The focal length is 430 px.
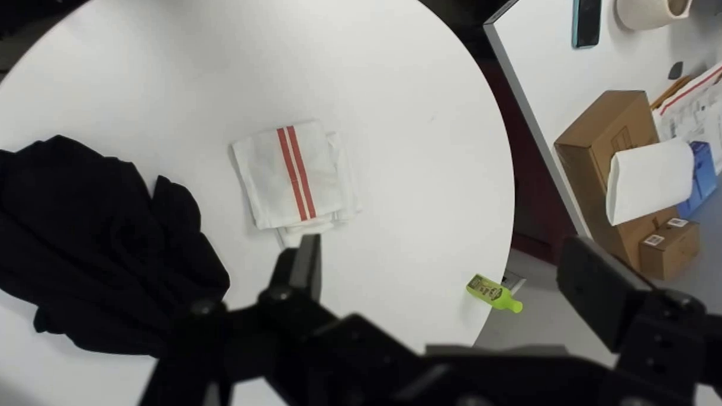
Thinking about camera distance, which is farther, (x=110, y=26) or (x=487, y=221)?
(x=487, y=221)

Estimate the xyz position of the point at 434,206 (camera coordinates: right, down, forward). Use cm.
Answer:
(13.4, 0.6, 79.7)

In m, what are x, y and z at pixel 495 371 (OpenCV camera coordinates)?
(0.028, 0.035, 0.091)

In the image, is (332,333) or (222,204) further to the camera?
(222,204)

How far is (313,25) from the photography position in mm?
621

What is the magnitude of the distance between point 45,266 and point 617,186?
3.265 feet

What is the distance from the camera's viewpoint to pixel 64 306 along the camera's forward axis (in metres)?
0.520

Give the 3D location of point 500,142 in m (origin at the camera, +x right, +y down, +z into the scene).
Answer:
(0.268, -0.117, 0.836)

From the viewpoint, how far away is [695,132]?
110.8cm

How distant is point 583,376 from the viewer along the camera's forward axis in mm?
91

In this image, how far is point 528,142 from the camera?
0.978 meters

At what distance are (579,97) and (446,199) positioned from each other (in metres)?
0.385

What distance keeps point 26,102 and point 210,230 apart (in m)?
0.263

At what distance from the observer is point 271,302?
0.362 feet

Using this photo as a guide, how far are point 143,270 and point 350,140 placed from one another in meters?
0.348

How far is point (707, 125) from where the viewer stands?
3.687ft

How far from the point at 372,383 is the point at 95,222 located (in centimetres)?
54.8

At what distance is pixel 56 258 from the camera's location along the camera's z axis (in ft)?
1.664

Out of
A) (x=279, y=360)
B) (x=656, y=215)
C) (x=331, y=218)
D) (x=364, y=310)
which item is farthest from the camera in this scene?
(x=656, y=215)

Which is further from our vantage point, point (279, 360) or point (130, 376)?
point (130, 376)

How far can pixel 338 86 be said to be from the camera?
66.1cm

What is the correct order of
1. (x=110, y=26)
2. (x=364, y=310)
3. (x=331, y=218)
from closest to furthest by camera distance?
1. (x=110, y=26)
2. (x=331, y=218)
3. (x=364, y=310)

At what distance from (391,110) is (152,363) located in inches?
20.87
